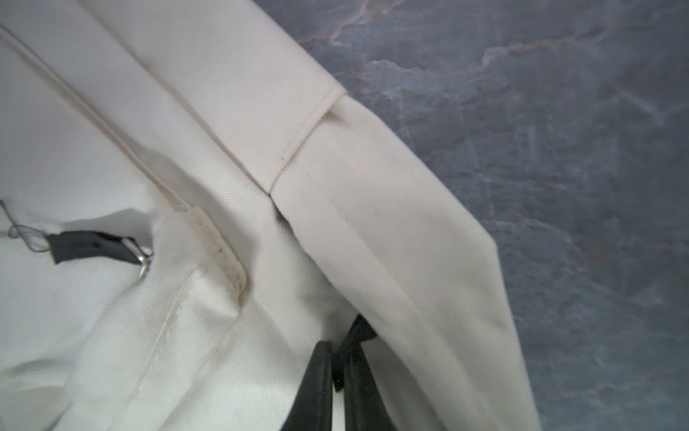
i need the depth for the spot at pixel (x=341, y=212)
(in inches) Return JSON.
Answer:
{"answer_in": 3.3}
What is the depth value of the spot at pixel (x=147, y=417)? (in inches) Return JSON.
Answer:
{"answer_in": 3.5}
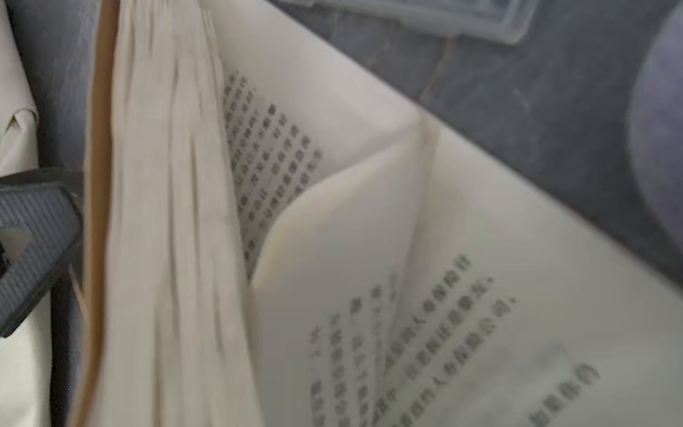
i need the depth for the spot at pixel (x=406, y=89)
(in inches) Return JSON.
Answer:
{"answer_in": 5.4}
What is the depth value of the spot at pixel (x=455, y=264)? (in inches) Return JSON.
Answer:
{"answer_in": 4.8}
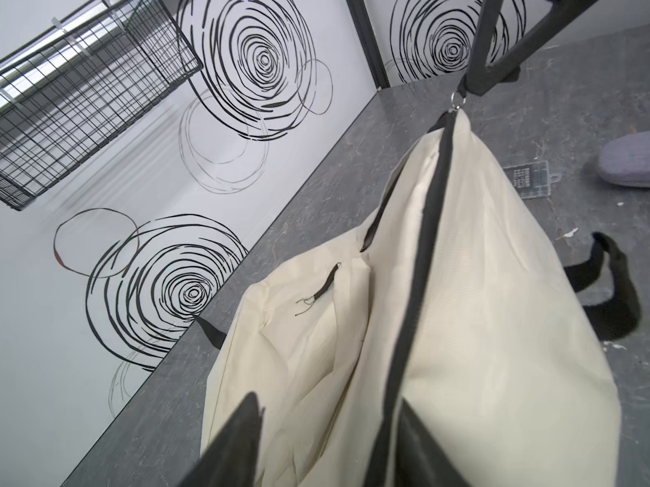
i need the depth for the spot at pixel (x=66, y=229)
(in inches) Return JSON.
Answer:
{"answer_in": 17.8}
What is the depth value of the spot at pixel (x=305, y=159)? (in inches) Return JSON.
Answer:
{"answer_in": 28.5}
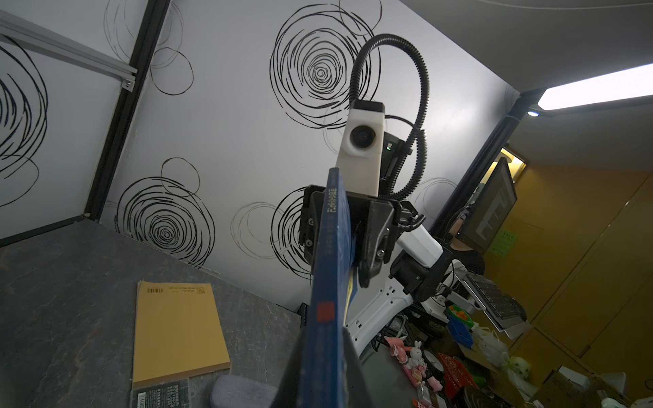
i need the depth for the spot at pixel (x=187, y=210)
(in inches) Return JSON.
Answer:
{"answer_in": 29.4}
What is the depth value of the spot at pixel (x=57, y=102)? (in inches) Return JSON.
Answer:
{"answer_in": 19.9}
